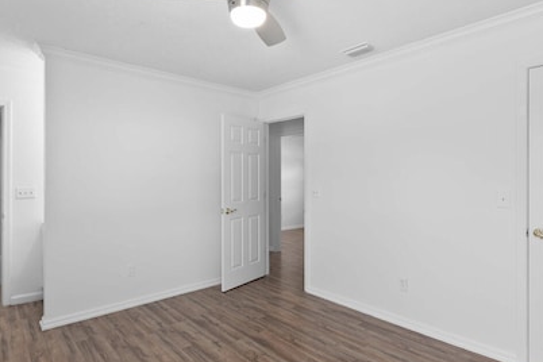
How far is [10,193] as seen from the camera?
364cm

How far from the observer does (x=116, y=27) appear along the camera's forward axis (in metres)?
2.68

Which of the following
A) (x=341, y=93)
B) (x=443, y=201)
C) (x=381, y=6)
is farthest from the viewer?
(x=341, y=93)

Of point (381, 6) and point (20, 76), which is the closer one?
point (381, 6)

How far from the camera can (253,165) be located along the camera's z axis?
4.44 metres

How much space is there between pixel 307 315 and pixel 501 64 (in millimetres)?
2663

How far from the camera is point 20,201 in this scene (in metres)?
3.71

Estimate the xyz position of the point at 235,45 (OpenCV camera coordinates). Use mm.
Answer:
(-315, -1181, 3022)

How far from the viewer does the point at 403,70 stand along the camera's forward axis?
10.2 ft

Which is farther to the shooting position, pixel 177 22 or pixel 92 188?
pixel 92 188

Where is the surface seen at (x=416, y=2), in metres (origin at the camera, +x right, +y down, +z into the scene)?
(0.96, -1.18, 2.30)

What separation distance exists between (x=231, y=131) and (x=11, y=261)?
9.02 feet

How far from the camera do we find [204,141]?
4217 mm

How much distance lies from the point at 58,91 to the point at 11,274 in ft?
6.71

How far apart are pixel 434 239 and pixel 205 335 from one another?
2.10 m

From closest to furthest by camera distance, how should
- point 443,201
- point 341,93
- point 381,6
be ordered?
point 381,6 < point 443,201 < point 341,93

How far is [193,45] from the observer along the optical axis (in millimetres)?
3028

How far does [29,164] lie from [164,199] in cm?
151

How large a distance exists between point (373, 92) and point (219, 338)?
8.69 feet

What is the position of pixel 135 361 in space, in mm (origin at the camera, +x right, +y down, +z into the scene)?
(-999, 1328, 2494)

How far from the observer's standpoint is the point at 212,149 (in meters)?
4.29

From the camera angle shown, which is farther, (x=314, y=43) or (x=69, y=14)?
(x=314, y=43)

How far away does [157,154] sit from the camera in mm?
3813
